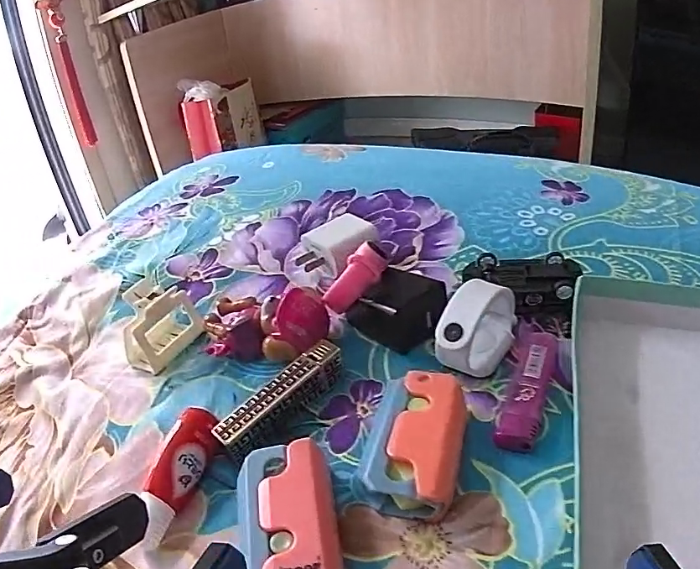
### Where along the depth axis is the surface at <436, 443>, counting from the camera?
Around 209 mm.

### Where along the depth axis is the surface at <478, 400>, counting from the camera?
Around 253 mm.

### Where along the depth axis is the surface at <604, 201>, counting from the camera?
Around 395 mm.

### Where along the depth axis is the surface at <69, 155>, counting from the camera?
Around 1457 mm.

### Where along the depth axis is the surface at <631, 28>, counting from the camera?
Around 1143 mm.

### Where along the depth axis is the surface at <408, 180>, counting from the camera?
Around 478 mm.

